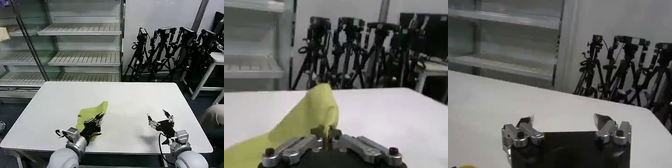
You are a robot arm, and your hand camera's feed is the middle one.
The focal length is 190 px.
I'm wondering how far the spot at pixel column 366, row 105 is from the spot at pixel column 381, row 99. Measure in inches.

4 inches

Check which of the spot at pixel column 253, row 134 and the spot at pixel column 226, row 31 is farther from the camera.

the spot at pixel column 226, row 31

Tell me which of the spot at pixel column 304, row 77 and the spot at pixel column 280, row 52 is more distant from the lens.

the spot at pixel column 304, row 77

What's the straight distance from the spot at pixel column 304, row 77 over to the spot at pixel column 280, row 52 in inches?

16 inches

